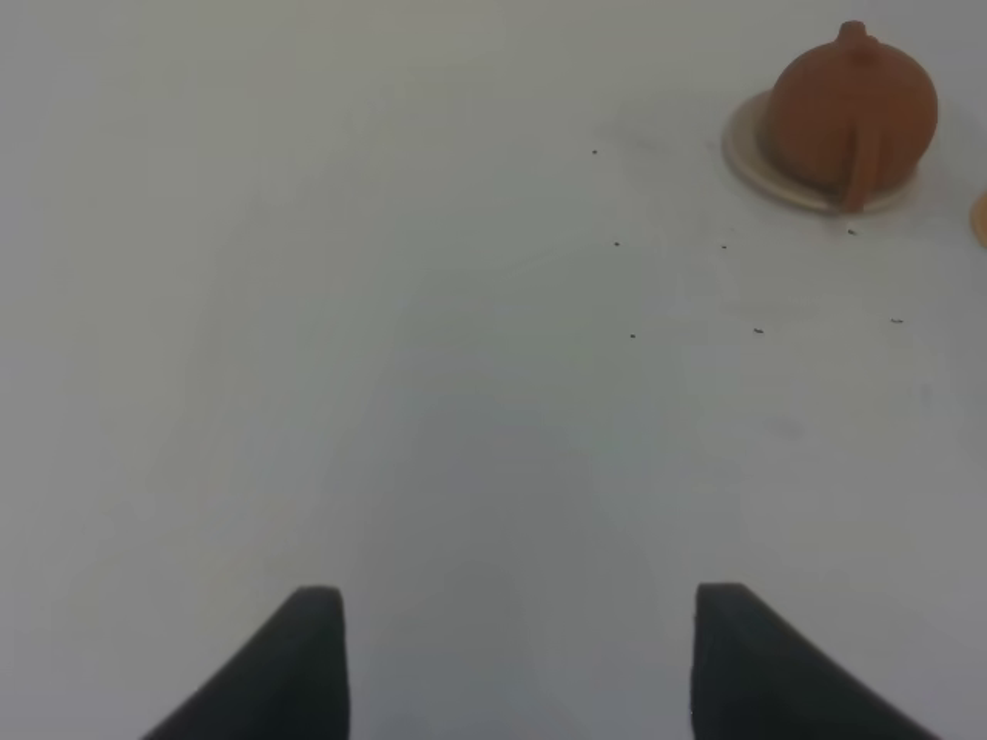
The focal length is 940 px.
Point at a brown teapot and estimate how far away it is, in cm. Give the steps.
Pixel: (852, 116)
Opposite edges: (805, 182), (898, 49)
Size in the image = √((898 - 805)² + (182 - 49)²) = 162 px
Real size ≈ 8.3 cm
Distance = focal length · real size / size in the image = 940 · 8.3 / 162 = 48.2 cm
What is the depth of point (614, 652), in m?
0.362
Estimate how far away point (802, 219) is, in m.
0.489
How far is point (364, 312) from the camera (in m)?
0.465
